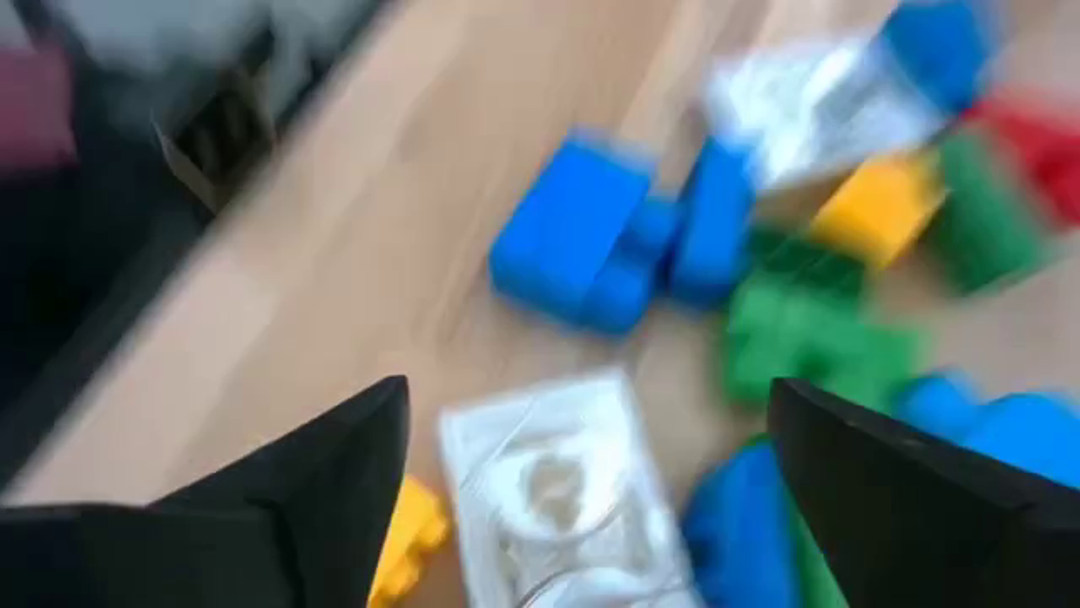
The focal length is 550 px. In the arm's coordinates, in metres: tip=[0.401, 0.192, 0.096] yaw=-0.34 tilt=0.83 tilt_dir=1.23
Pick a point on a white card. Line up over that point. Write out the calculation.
White card: pixel (566, 482)
Spot straight below the gripper: (574, 472)
Error right in the picture ≈ -0.003 m
Error up in the picture ≈ -0.003 m
Picture right, in the arm's axes = (cos(yaw), sin(yaw)) = (cos(-0.34), sin(-0.34)) = (0.943, -0.333)
Picture up, in the arm's axes = (-sin(yaw), cos(yaw)) = (0.333, 0.943)
Move = error right × picture right + error up × picture up = -0.003 × (0.943, -0.333) + (-0.003) × (0.333, 0.943) = (-0.004, -0.002) m
Target = tip + move = (0.401, 0.192) + (-0.004, -0.002) = (0.397, 0.190) m
Distance to move = √((-0.004)² + (-0.002)²) = 0.004 m
Lined up already (within 0.02 m)? 0.004 < 0.02, so yes
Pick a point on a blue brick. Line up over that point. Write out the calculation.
Blue brick: pixel (581, 228)
Spot straight below the gripper: (574, 472)
Error right in the picture ≈ 0.003 m
Error up in the picture ≈ 0.079 m
Picture right, in the arm's axes = (cos(yaw), sin(yaw)) = (cos(-0.34), sin(-0.34)) = (0.943, -0.333)
Picture up, in the arm's axes = (-sin(yaw), cos(yaw)) = (0.333, 0.943)
Move = error right × picture right + error up × picture up = 0.003 × (0.943, -0.333) + 0.079 × (0.333, 0.943) = (0.029, 0.073) m
Target = tip + move = (0.401, 0.192) + (0.029, 0.073) = (0.430, 0.265) m
Distance to move = √(0.029² + 0.073²) = 0.079 m
Lined up already (within 0.02 m)? 0.079 ≥ 0.02, so no
